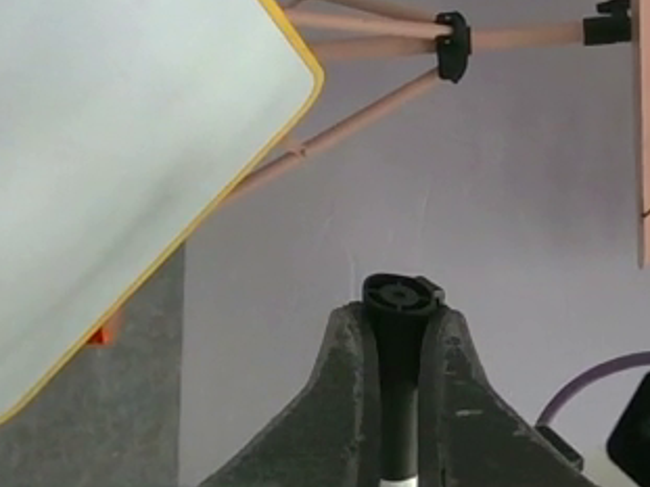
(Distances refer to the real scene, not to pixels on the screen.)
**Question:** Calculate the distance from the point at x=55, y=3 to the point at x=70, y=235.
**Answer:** Around 147mm

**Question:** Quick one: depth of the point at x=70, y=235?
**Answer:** Around 438mm

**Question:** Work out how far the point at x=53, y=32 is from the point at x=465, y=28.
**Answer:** Around 503mm

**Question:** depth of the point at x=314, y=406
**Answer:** Around 102mm

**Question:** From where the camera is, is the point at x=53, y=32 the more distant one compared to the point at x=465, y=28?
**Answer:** No

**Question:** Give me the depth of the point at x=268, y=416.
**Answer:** Around 905mm

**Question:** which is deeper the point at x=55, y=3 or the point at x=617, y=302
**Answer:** The point at x=617, y=302

